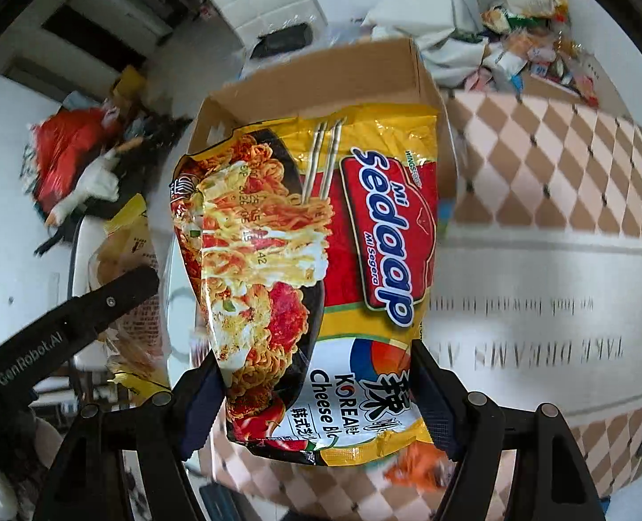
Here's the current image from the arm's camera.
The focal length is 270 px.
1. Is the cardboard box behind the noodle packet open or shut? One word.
Open
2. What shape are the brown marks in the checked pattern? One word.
Diamond
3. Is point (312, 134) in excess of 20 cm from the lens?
No.
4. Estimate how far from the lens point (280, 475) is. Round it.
Maybe 32 cm.
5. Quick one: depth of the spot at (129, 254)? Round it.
That's 13 cm.
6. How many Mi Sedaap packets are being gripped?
One Mi Sedaap packet is being gripped.
